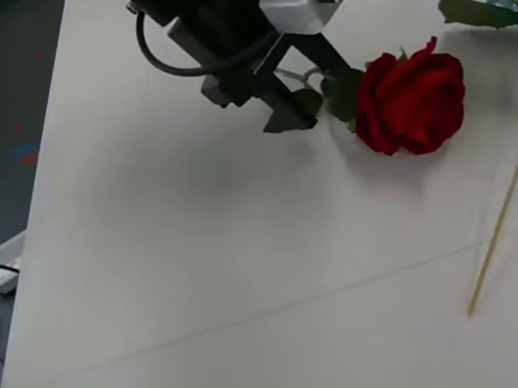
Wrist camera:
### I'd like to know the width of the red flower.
7.8 centimeters

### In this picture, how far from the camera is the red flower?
35.0 centimeters

